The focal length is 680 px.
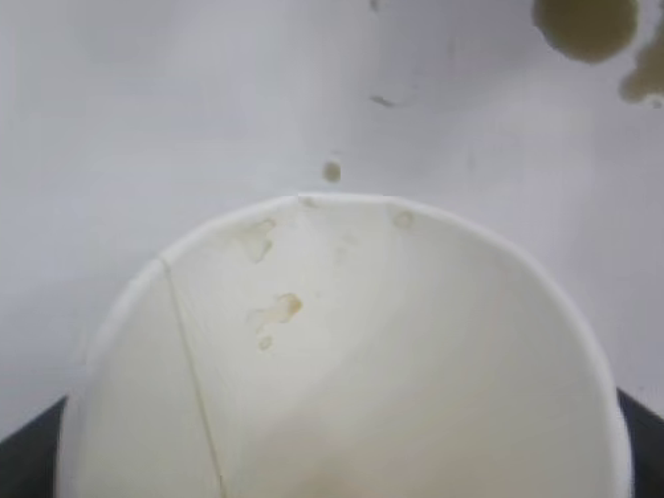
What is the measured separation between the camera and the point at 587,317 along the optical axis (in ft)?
0.787

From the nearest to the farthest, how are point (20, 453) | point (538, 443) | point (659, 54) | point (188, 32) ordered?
point (20, 453)
point (538, 443)
point (659, 54)
point (188, 32)

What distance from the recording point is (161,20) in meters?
0.251

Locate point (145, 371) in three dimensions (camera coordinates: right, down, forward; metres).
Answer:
(-0.030, 0.020, 0.111)

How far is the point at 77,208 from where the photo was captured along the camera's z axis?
27.6cm

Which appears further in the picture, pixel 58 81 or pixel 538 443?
pixel 58 81

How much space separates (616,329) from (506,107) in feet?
0.290

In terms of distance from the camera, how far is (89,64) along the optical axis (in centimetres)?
26.1

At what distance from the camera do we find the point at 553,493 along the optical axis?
0.354ft

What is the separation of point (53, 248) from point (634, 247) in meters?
0.223

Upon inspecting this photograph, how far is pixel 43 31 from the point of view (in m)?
0.262

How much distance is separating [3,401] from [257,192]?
150 millimetres

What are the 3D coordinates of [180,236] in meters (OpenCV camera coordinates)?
(-0.058, -0.005, 0.264)

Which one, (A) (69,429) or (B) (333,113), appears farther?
(B) (333,113)

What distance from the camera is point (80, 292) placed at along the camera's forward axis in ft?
0.935

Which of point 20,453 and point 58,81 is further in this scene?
point 58,81

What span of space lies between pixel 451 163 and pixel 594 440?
0.510 feet

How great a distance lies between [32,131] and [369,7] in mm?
141

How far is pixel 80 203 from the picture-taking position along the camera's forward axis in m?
0.276

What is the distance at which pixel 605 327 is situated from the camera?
24.2cm

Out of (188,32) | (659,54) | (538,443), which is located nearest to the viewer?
(538,443)

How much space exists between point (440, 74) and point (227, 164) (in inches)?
3.33

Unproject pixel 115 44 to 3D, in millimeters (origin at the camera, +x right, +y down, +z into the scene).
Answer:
(-80, -76, 256)
